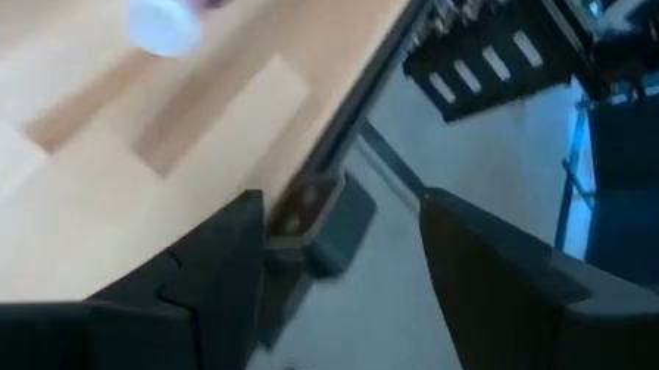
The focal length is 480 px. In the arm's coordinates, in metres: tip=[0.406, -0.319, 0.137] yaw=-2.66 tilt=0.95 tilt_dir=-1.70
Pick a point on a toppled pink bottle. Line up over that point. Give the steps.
Toppled pink bottle: at (168, 5)
Spot straight below the gripper: (128, 261)
Error right in the image ≈ -0.022 m, after correcting for the viewing angle (in raw pixels, the point is right of the landing spot)
Error up in the image ≈ 0.086 m
Image right, in the arm's axes = (cos(yaw), sin(yaw)) = (cos(-2.66), sin(-2.66)) = (-0.886, -0.463)
Image up, in the arm's axes = (-sin(yaw), cos(yaw)) = (0.463, -0.886)
Move = error right × image right + error up × image up = -0.022 × (-0.886, -0.463) + 0.086 × (0.463, -0.886) = (0.059, -0.066) m
Target = tip + move = (0.406, -0.319) + (0.059, -0.066) = (0.465, -0.385) m
Length of the move = √(0.059² + (-0.066)²) = 0.089 m
Lined up to begin with (within 0.02 m)? 0.089 ≥ 0.02, so no
